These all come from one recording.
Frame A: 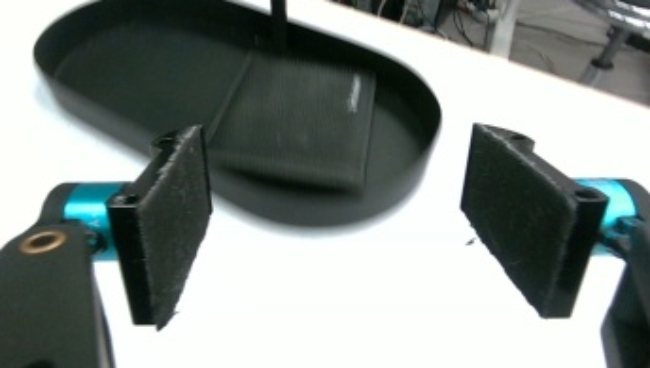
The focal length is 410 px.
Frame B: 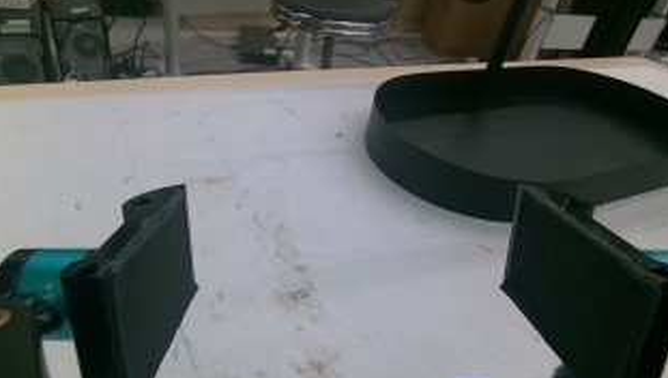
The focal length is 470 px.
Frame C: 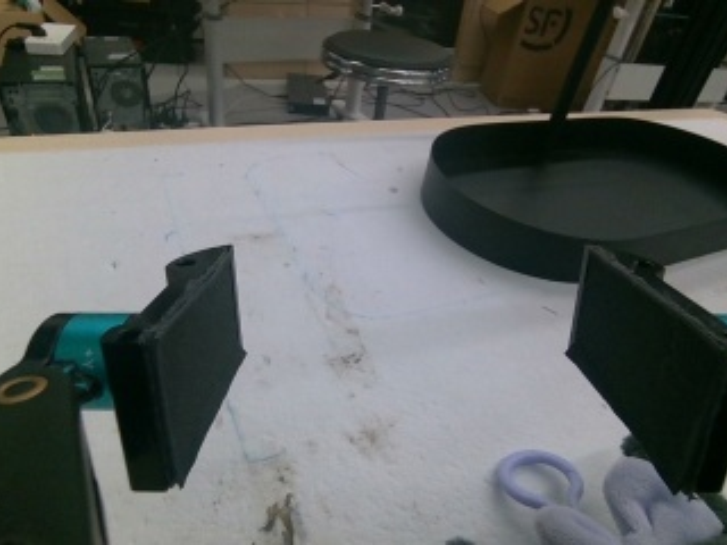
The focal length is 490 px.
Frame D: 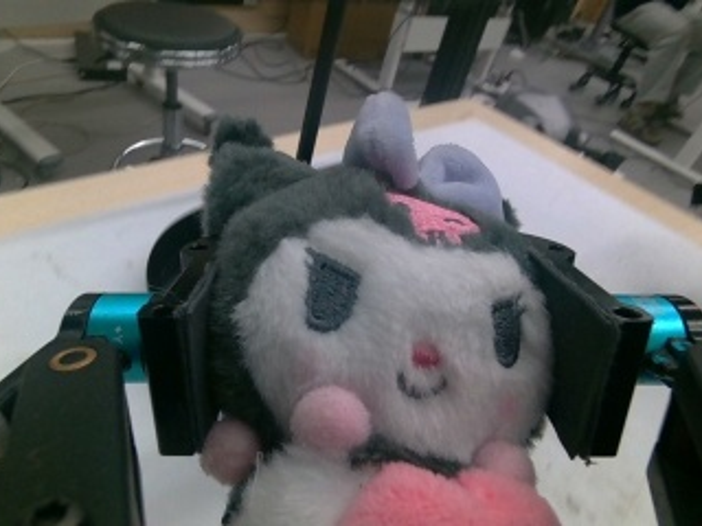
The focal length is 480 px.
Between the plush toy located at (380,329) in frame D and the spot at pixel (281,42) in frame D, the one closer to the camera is the plush toy located at (380,329) in frame D.
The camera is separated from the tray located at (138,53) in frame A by 32.2 centimeters.
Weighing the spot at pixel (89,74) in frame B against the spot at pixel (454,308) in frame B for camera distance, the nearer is the spot at pixel (454,308) in frame B.
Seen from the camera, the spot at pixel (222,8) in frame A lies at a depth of 33.3 centimeters.
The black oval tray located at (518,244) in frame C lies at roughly 27.0 centimeters from the camera.
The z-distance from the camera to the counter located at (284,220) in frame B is 25.5 centimeters.
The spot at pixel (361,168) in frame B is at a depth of 31.1 centimeters.
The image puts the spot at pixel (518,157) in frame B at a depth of 35.7 centimeters.
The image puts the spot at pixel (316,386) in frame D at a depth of 7.2 centimeters.
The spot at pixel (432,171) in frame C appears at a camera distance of 30.7 centimeters.
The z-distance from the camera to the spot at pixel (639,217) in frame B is 31.3 centimeters.
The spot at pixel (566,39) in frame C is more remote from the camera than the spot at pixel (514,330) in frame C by 213.9 centimeters.
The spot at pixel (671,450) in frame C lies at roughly 8.0 centimeters from the camera.
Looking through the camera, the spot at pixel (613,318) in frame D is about 7.3 centimeters away.
